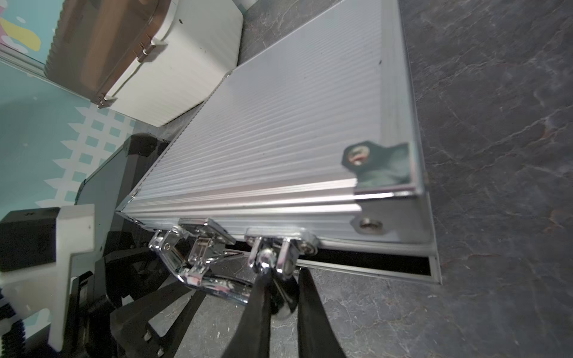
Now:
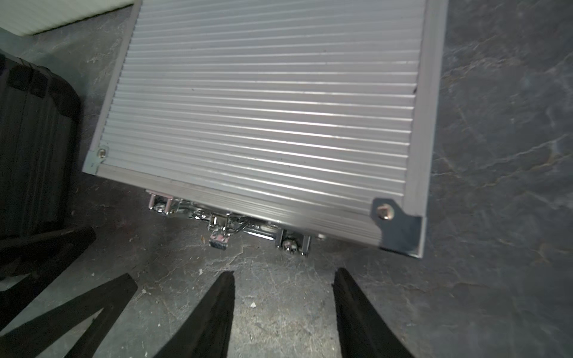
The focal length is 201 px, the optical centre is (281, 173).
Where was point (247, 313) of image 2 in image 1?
hidden
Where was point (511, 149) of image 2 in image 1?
[505, 132]
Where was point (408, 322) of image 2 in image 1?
[429, 294]
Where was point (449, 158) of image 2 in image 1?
[447, 150]
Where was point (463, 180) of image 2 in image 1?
[463, 166]
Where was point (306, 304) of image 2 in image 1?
[340, 284]
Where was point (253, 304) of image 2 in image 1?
hidden
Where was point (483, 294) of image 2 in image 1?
[498, 264]
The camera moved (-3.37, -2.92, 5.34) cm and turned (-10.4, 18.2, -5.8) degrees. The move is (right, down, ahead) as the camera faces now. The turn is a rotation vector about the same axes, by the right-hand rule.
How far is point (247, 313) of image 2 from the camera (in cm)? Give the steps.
Match in image 1: hidden, so can't triangulate
Depth by eye ≈ 15.6 cm
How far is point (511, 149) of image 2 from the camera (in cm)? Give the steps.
Match in image 1: (505, 132)
Lens distortion: small
With the camera's turn undone = (505, 132) rotated by (10.4, -18.2, 5.8) degrees = (405, 123)
Shift in x = 405 - 511 = -106 px
Pixels from centre = 405 - 281 = 124 px
Depth = (focal length × move right - pixels from centre × move ahead) / shift = (201 × (-3.37) - 124 × 5.34) / (-106) = (-677.37 - 662.16) / (-106) = -1339.53 / (-106) = 12.6 cm
